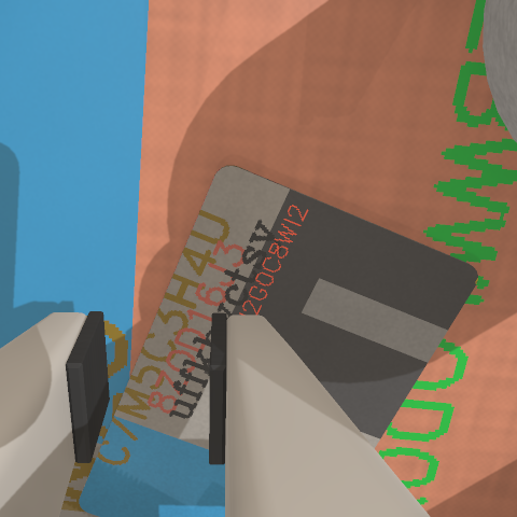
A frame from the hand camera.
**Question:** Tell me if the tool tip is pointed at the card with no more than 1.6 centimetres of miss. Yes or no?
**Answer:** No.

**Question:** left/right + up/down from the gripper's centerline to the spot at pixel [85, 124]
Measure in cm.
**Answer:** left by 1.4, up by 3.5

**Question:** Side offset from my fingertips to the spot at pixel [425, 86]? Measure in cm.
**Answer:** right by 4.5

